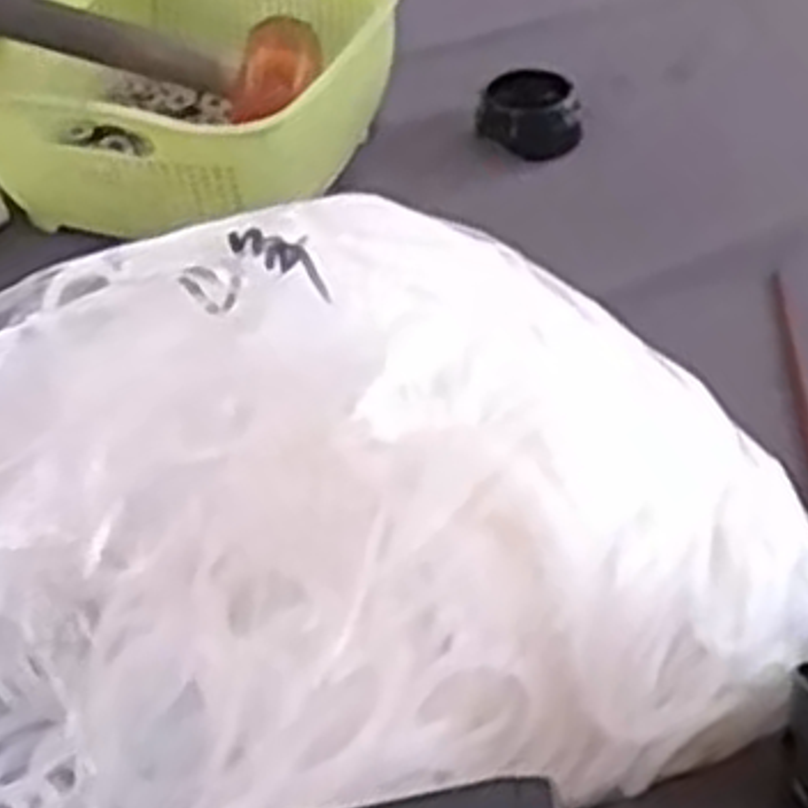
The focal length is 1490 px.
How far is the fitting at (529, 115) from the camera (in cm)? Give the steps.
Opposite edges: (475, 116), (582, 116)
Real size ≈ 6.8 cm
Size in the image = 582 - 475 = 107 px
Depth = focal length · real size / size in the image = 1490 · 6.8 / 107 = 94.7 cm
